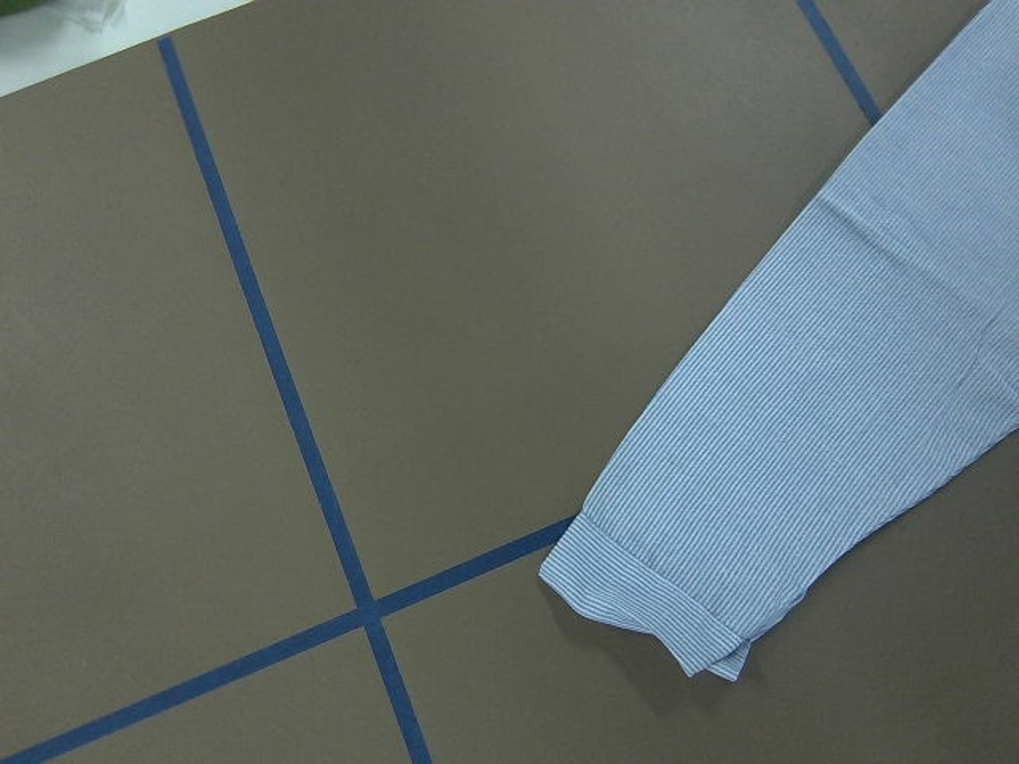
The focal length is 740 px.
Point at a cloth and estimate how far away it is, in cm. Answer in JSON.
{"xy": [854, 374], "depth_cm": 43.1}
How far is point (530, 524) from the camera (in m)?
0.417
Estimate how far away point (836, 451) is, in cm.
42.3
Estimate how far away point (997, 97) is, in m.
0.465
